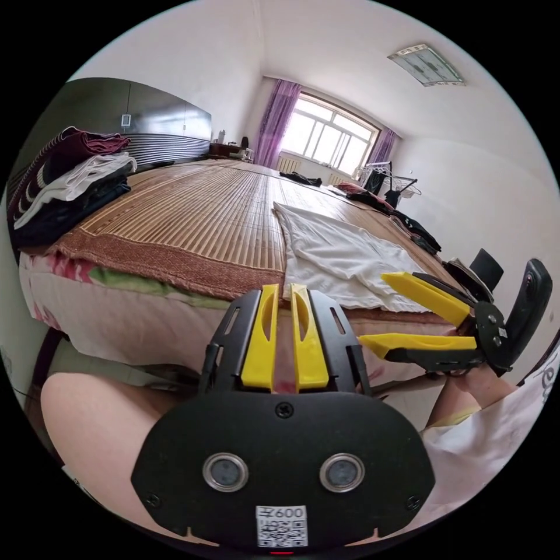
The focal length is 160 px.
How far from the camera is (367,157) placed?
3393 mm

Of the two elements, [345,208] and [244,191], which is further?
[345,208]

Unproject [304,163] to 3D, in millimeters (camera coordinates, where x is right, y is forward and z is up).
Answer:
(558, 3671, 3250)

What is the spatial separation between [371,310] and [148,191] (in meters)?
0.671

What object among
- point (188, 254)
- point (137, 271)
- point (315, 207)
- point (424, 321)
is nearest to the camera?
point (137, 271)

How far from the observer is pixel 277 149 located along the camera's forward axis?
332.2 cm

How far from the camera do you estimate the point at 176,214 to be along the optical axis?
0.299 meters

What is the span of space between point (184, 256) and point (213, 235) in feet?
0.296

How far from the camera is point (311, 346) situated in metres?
0.078

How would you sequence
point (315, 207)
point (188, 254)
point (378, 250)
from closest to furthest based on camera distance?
point (188, 254)
point (378, 250)
point (315, 207)

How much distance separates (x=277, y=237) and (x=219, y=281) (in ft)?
0.646

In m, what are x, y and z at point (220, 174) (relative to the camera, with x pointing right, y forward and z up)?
(-0.346, 0.757, 0.617)

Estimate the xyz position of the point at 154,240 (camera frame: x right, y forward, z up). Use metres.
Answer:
(-0.208, 0.216, 0.075)

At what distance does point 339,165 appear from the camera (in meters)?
3.701

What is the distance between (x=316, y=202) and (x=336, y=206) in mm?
183

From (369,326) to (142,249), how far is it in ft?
1.225

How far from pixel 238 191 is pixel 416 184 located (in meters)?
4.241

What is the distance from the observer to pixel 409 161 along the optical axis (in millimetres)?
2685

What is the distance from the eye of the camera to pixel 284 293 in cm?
23.5

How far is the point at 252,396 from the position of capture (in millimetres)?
51

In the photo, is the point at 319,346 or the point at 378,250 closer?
the point at 319,346

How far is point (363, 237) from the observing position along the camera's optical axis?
562mm
